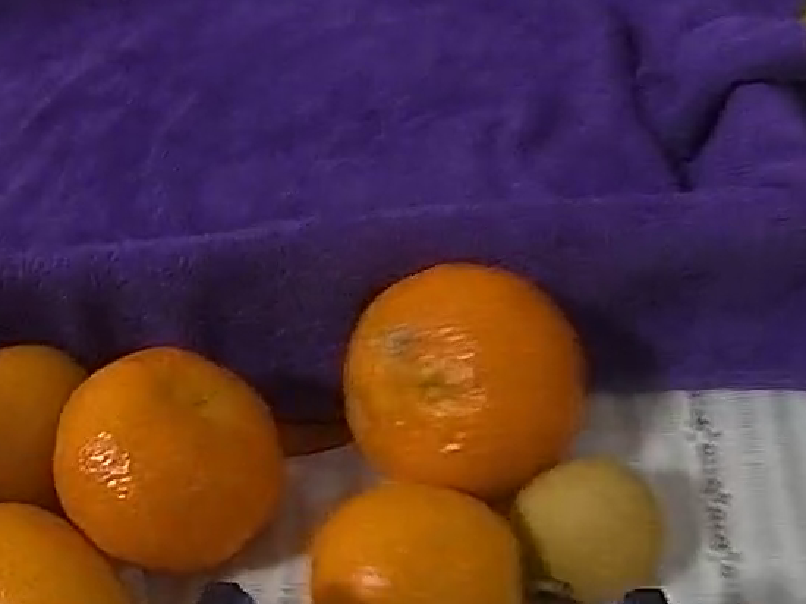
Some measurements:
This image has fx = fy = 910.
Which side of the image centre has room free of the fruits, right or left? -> right
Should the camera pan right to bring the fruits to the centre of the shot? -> no
